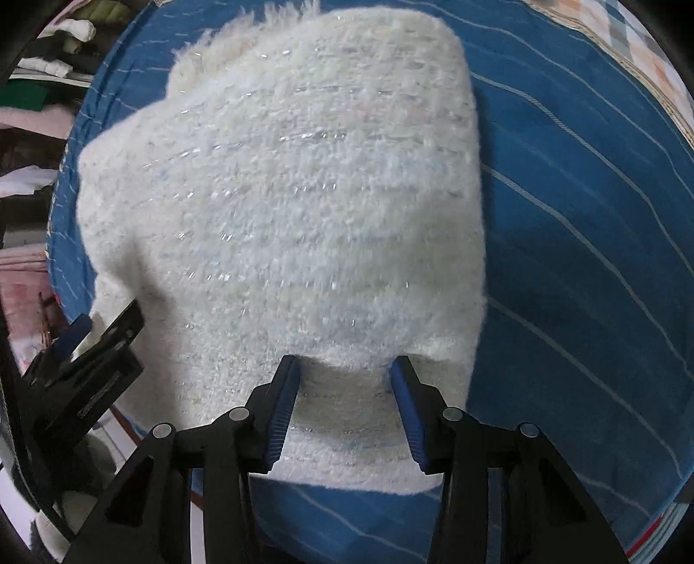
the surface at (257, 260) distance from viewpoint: 0.115 m
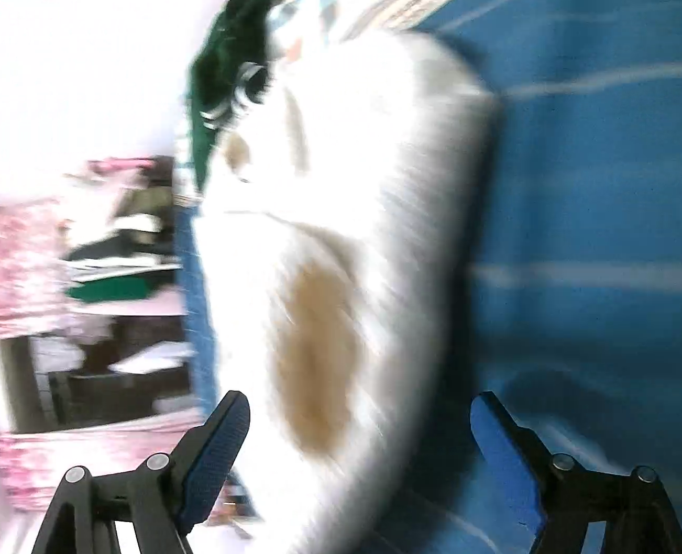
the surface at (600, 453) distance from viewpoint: 0.083 m
